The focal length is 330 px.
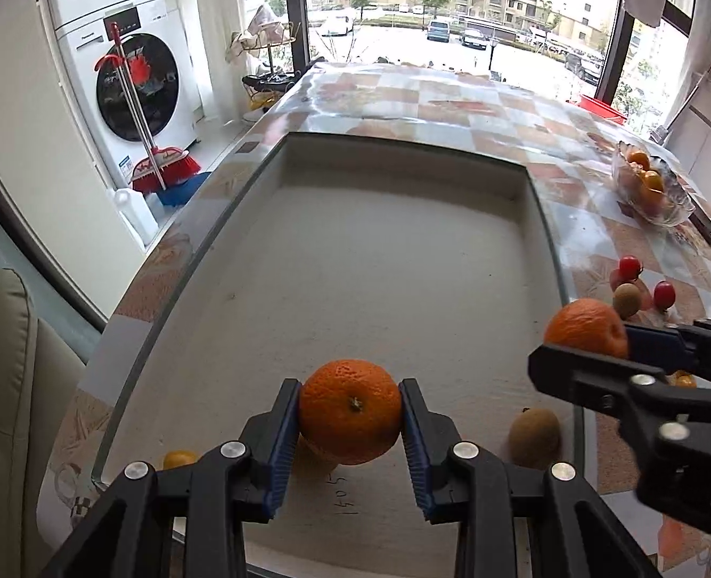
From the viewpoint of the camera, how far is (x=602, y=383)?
7.8 centimetres

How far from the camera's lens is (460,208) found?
0.813ft

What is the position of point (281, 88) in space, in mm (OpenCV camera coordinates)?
(-358, -995, 1376)

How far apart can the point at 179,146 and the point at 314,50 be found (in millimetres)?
928

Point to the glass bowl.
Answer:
(654, 190)

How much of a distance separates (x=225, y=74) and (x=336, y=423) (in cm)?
183.3

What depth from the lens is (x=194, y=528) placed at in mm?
47

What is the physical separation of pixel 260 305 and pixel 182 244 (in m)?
0.098

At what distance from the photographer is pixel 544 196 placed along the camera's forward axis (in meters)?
0.268

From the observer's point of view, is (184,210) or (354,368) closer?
(354,368)

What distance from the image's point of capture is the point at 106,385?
6.24 inches

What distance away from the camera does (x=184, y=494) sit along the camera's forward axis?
61 millimetres

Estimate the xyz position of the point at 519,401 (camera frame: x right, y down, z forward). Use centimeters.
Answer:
(8.9, 6.0, 15.5)

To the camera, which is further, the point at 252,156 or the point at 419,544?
the point at 252,156

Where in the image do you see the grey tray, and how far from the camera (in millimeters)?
[374, 238], 226 millimeters

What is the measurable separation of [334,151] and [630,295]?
0.858ft

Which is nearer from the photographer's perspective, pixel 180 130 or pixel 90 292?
pixel 90 292

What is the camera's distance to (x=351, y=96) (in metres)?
0.403

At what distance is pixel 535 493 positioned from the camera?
0.060 meters
